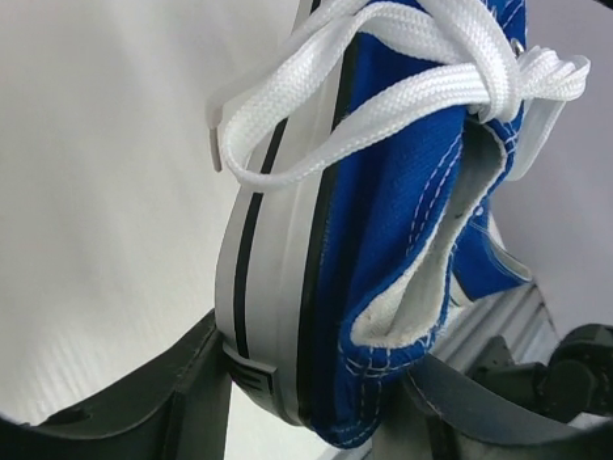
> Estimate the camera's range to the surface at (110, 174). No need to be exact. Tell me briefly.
Around 28 cm.
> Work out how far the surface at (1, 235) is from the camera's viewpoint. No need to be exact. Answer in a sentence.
The surface at (1, 235) sits about 22 cm away.
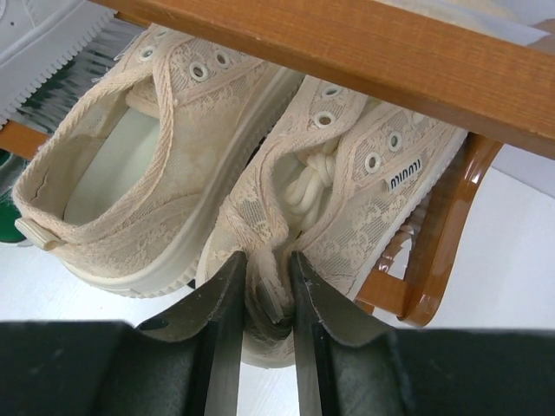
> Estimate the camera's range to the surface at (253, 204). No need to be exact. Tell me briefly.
Around 13 cm.
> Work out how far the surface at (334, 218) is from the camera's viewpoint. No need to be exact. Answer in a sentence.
The surface at (334, 218) sits about 13 cm away.
